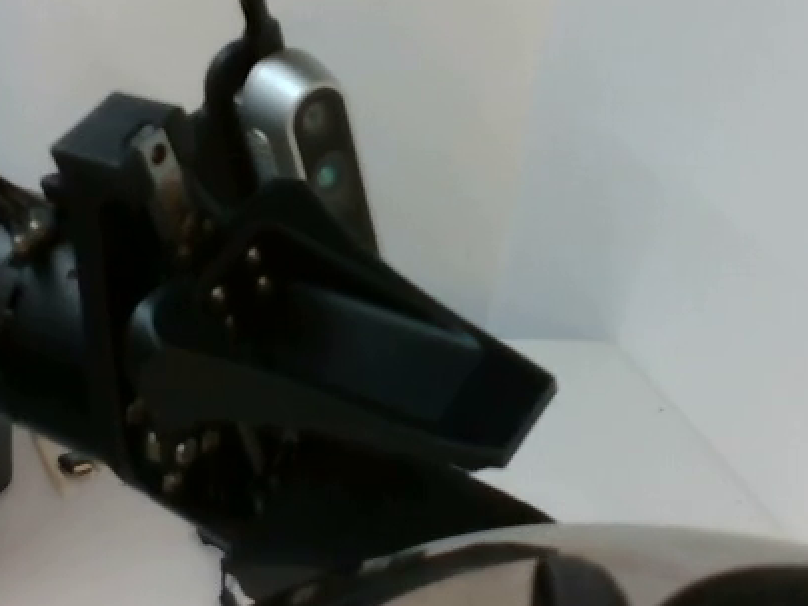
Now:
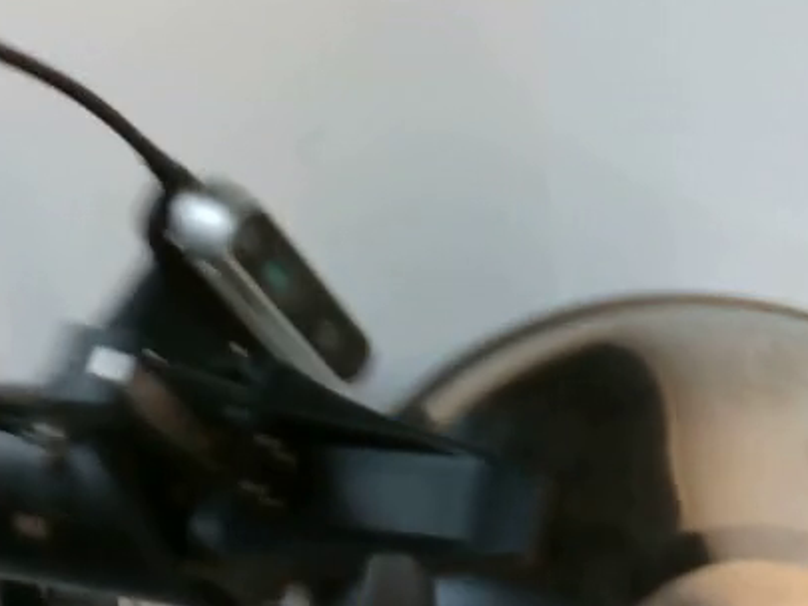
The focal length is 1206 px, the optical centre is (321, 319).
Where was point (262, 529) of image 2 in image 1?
moved
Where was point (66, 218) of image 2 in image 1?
[47, 43]
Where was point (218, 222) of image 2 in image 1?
moved
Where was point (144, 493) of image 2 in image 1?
moved
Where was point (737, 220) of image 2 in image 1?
[718, 212]
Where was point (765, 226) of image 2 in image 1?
[746, 223]
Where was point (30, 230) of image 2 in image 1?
[6, 46]
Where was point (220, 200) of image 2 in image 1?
moved
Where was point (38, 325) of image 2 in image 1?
out of view
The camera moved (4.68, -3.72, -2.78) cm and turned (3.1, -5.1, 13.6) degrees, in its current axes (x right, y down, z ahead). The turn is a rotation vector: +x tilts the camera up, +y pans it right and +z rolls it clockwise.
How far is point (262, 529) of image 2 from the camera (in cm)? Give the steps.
Match in image 1: it moved, so can't triangulate
Estimated depth: about 23.4 cm
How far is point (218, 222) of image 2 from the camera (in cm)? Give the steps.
Match in image 1: it moved, so can't triangulate
Estimated depth: about 30.4 cm
